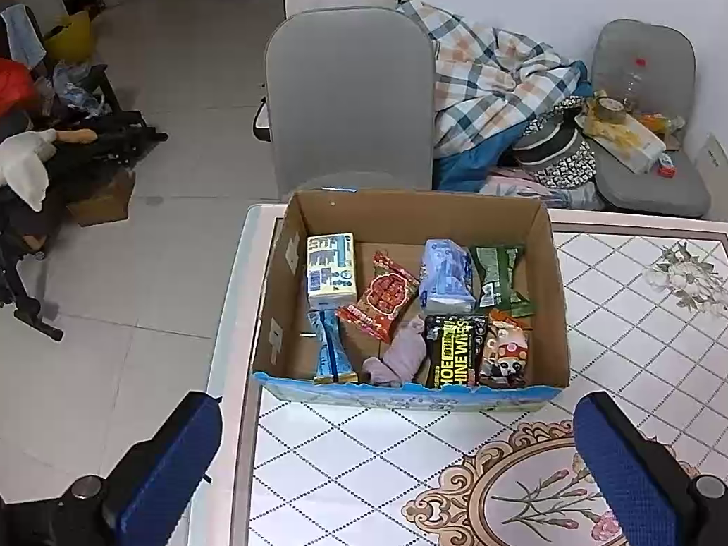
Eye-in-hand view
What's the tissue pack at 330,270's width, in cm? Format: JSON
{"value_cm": 6.3}

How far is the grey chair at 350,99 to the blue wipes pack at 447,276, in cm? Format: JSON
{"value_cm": 55.6}

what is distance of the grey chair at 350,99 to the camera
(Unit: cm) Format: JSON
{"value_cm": 90.1}

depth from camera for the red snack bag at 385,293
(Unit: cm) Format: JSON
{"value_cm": 54.6}

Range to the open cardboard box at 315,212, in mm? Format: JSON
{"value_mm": 572}

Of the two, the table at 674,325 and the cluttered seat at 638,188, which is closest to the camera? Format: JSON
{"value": "table"}

